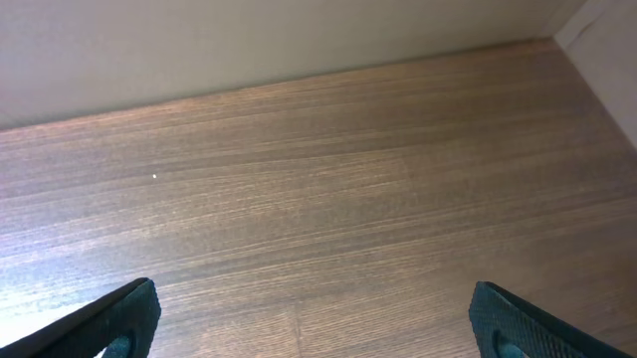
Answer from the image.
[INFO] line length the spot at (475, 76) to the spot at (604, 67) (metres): 0.170
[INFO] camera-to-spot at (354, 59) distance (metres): 0.453
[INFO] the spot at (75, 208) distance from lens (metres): 0.361
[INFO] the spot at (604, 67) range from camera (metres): 0.444
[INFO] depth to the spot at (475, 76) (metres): 0.468
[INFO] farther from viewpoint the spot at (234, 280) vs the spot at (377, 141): spot at (377, 141)
